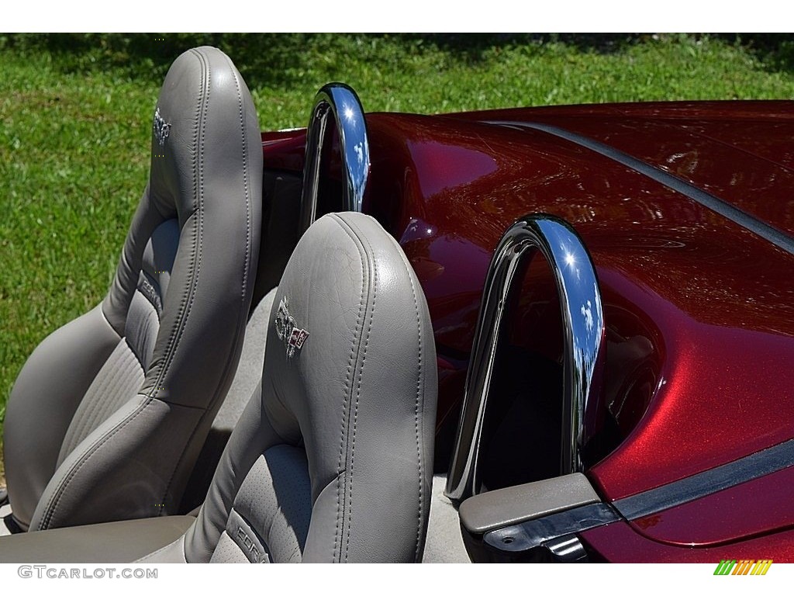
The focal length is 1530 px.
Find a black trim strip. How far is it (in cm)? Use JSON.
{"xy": [550, 527], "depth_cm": 146.8}
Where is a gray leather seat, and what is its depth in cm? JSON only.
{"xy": [329, 416], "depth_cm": 168.6}
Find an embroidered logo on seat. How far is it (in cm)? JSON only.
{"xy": [289, 330], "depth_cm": 177.5}
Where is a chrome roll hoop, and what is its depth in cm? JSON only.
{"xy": [575, 343], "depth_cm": 159.6}
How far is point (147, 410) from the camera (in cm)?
236.4
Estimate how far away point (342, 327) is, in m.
1.682
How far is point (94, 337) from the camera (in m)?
2.647
